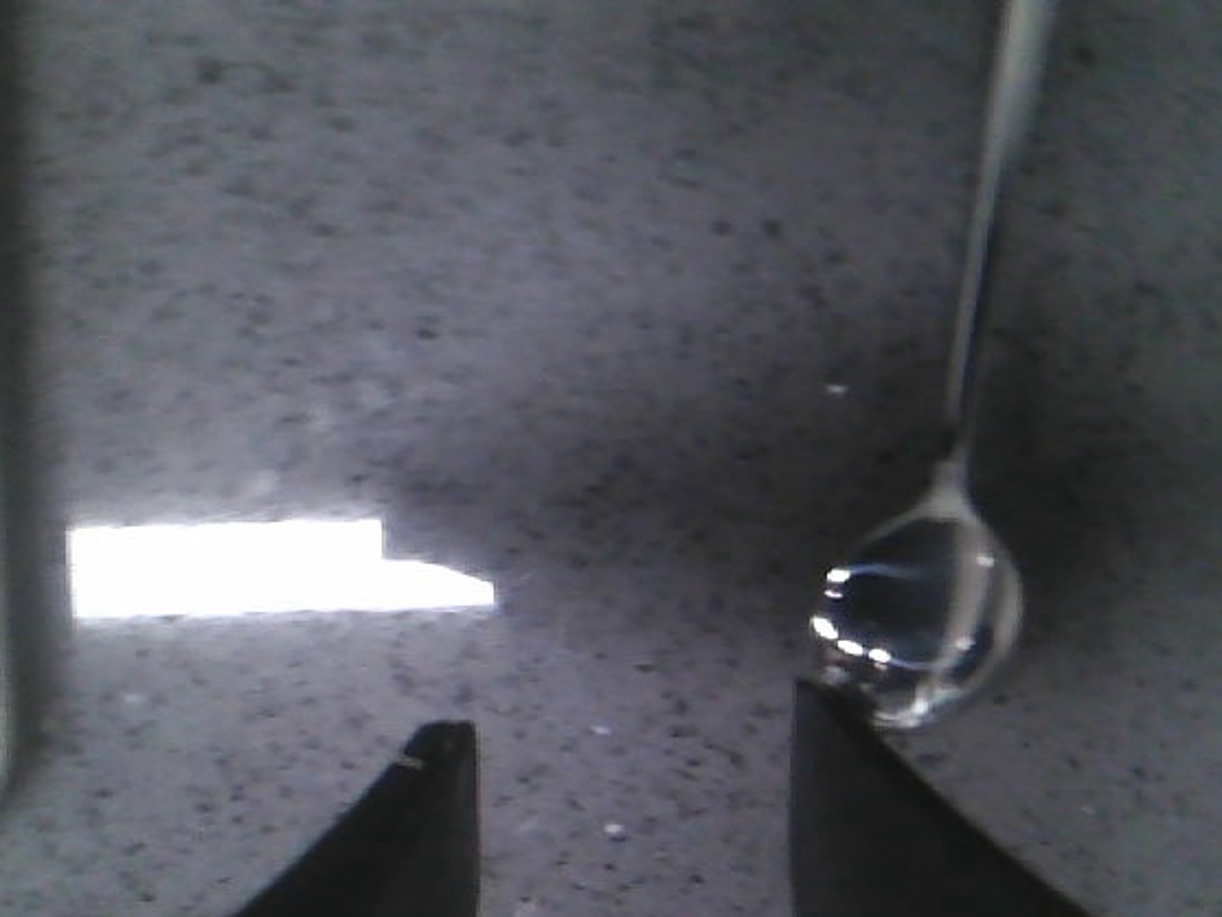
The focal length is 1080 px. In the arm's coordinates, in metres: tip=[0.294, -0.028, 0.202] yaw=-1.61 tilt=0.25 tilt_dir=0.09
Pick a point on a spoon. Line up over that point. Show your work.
Spoon: at (915, 624)
Going straight down, the gripper lands at: (656, 620)
Gap right in the picture ≈ 0.049 m
Gap up in the picture ≈ -0.001 m
Picture right, in the arm's axes = (cos(yaw), sin(yaw)) = (cos(-1.61), sin(-1.61)) = (-0.039, -0.999)
Picture up, in the arm's axes = (-sin(yaw), cos(yaw)) = (0.999, -0.039)
Move = gap right × picture right + gap up × picture up = 0.049 × (-0.039, -0.999) + (-0.001) × (0.999, -0.039) = (-0.003, -0.049) m
Goal = tip + move = (0.294, -0.028) + (-0.003, -0.049) = (0.291, -0.077) m
Distance to move = √((-0.003)² + (-0.049)²) = 0.049 m
Lined up already (within 0.02 m)? 0.049 ≥ 0.02, so no
